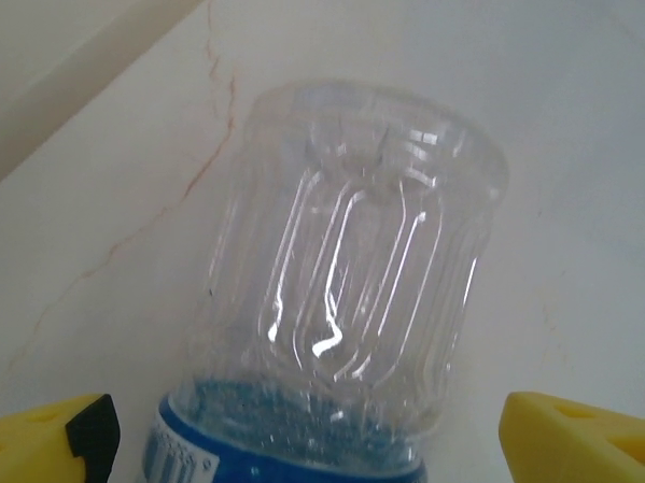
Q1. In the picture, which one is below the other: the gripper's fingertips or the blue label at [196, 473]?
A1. the blue label at [196, 473]

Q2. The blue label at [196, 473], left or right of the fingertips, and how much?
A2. left 19 mm

